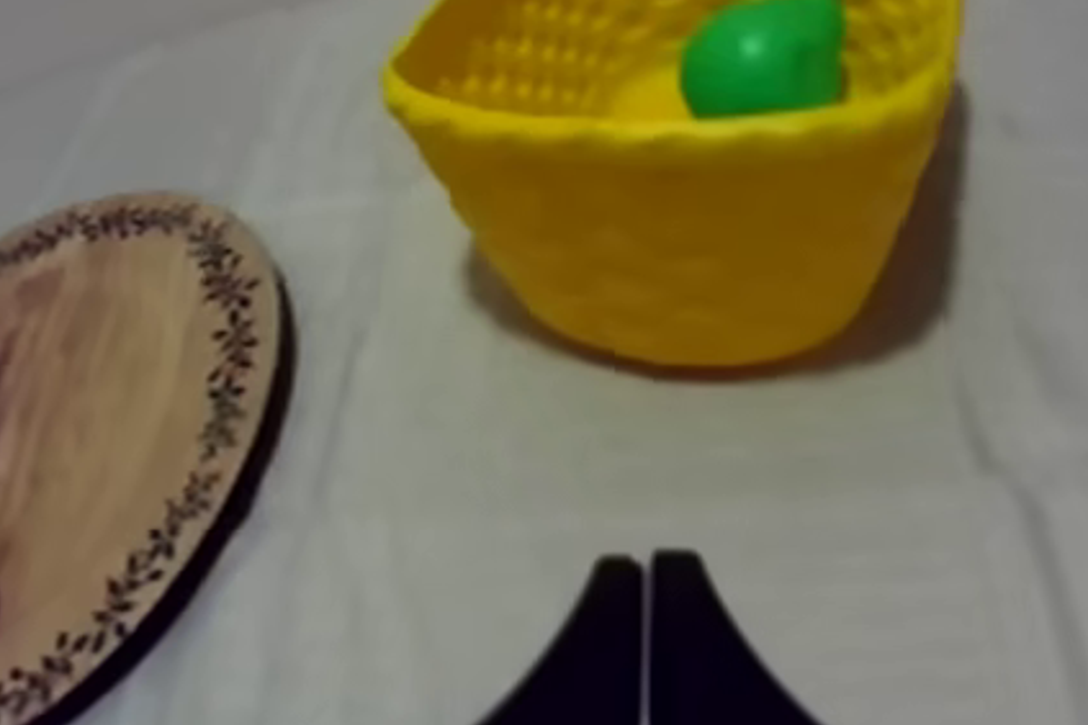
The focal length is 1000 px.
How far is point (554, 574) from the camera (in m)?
0.296
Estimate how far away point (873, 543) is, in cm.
29.1
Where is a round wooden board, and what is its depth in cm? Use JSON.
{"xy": [101, 386], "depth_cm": 36.7}
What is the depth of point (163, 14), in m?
0.589
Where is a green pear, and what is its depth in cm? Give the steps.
Position in the image: (765, 55)
Edges: (682, 62), (843, 42)
Apparent size = √((843 − 682)² + (62 − 42)²) = 162 px
True size ≈ 6.7 cm
Depth = focal length × true size / apparent size = 1000 × 6.7 / 162 = 41.4 cm
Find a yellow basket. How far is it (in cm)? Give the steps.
Position in the image: (667, 232)
Edges: (397, 119), (942, 119)
Apparent size = 942 − 397 = 545 px
True size ≈ 16.0 cm
Depth = focal length × true size / apparent size = 1000 × 16.0 / 545 = 29.4 cm
